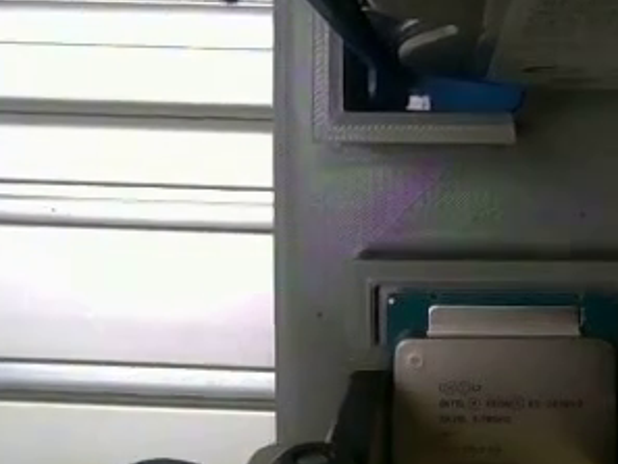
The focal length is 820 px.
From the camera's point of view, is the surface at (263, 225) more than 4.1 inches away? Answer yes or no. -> yes
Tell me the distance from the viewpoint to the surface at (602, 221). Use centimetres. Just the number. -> 16.2
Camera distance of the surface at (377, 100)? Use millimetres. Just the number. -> 144
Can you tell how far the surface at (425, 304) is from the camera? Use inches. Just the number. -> 6.2
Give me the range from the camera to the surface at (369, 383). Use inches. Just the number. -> 5.6
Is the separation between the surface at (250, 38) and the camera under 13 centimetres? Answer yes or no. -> no
